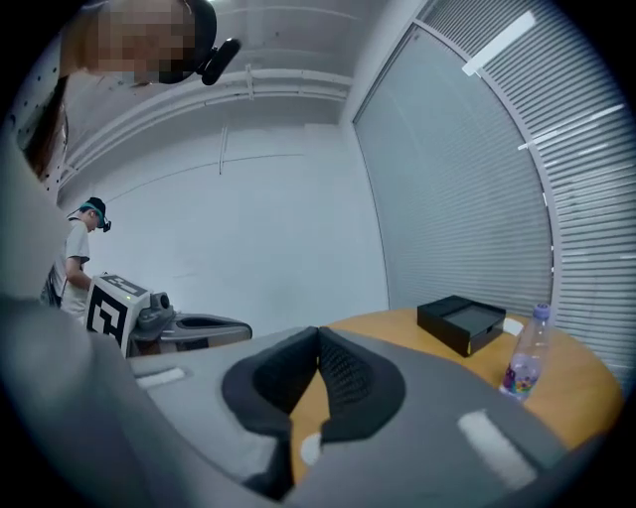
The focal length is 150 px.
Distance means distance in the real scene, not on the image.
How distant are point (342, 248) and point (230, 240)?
1.03 m

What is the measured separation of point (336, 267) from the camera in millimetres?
1373

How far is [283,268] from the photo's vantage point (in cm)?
128.9

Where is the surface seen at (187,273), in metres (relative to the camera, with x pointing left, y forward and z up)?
(1.222, 1.116, -0.195)

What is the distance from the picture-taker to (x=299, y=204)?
1361 millimetres

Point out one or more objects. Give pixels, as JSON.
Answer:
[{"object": "person", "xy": [79, 263]}]

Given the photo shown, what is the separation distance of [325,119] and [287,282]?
199.8cm

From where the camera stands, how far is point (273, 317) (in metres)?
1.24

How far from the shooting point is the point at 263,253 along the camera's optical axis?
1268mm

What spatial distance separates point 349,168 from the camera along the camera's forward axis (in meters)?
1.49

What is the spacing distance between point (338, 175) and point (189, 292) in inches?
73.57

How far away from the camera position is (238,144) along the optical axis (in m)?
1.29

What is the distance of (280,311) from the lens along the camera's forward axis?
1.25 meters

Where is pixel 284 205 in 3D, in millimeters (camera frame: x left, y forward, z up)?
(320, 1336, 433)

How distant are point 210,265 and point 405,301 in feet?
5.44

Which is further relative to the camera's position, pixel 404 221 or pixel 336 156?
pixel 336 156

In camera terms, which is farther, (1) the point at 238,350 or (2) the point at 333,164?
(2) the point at 333,164

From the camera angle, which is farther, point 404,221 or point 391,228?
point 391,228
